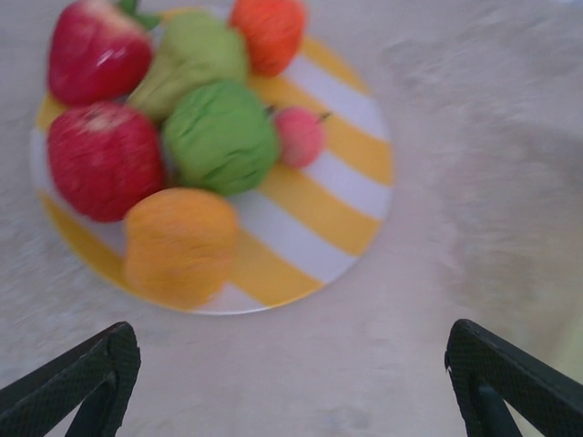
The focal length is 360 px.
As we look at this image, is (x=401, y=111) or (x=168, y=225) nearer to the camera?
(x=168, y=225)

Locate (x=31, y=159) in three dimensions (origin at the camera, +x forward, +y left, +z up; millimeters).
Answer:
(227, 166, 37)

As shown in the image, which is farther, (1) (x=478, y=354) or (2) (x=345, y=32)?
(2) (x=345, y=32)

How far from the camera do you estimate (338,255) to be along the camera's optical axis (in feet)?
0.809

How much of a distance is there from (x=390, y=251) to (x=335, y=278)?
2.18 inches

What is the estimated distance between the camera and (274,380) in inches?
8.60

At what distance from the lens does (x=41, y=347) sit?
200 millimetres

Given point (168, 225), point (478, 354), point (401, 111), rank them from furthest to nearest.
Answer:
point (401, 111), point (168, 225), point (478, 354)

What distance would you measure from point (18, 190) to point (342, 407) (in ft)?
0.819

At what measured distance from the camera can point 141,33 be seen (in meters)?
0.234

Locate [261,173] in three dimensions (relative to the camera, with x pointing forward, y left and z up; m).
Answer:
(0.216, 0.016, 0.026)

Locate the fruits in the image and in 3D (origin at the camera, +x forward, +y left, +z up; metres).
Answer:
[219,137], at (0.194, 0.037, 0.043)

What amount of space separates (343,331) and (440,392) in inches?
3.03

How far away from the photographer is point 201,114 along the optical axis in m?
0.196

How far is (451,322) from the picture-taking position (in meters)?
0.256

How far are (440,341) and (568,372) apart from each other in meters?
0.104

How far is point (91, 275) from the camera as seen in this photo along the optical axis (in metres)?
0.219

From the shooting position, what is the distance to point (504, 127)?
33.8 cm
